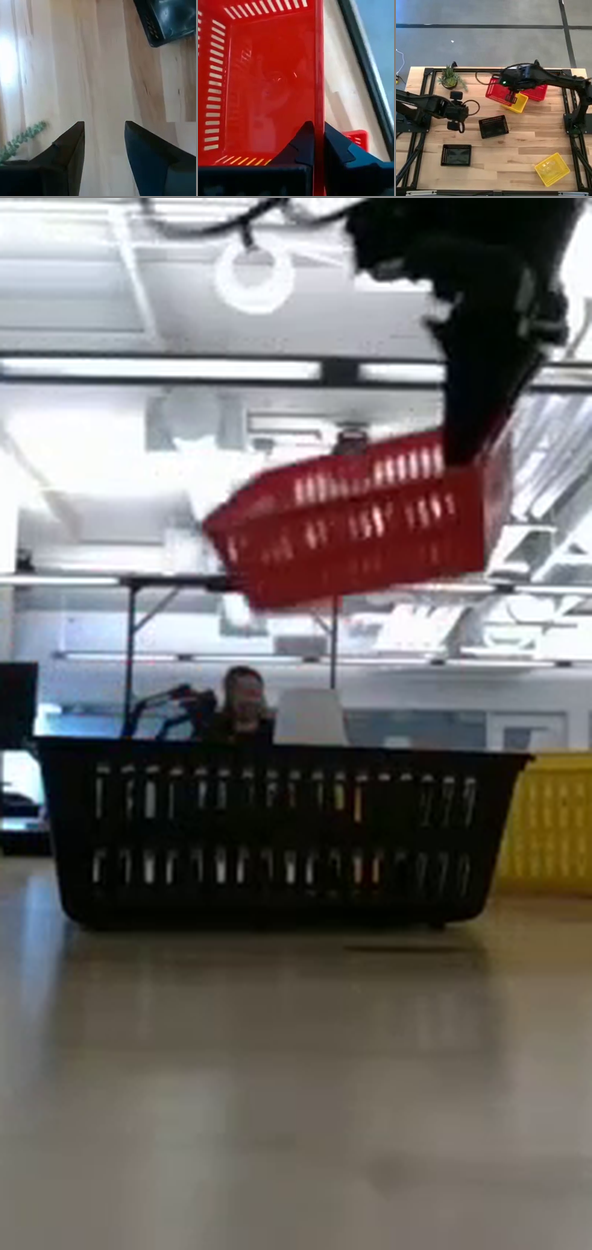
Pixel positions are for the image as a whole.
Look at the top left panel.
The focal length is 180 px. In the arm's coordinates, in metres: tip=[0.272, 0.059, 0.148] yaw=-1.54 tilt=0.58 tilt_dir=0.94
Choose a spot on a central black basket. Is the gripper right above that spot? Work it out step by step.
Central black basket: pixel (187, 16)
Spot straight below the gripper: (150, 112)
Gap right in the picture ≈ 0.048 m
Gap up in the picture ≈ 0.129 m
Picture right, in the arm's axes = (cos(yaw), sin(yaw)) = (cos(-1.54), sin(-1.54)) = (0.031, -1.000)
Picture up, in the arm's axes = (-sin(yaw), cos(yaw)) = (1.000, 0.031)
Move = gap right · picture right + gap up · picture up = 0.048 · (0.031, -1.000) + 0.129 · (1.000, 0.031) = (0.130, -0.044) m
Goal = tip + move = (0.272, 0.059) + (0.130, -0.044) = (0.402, 0.015) m
Distance to move = √(0.130² + (-0.044)²) = 0.137 m
Lined up (within 0.02 m)? 0.137 ≥ 0.02, so no
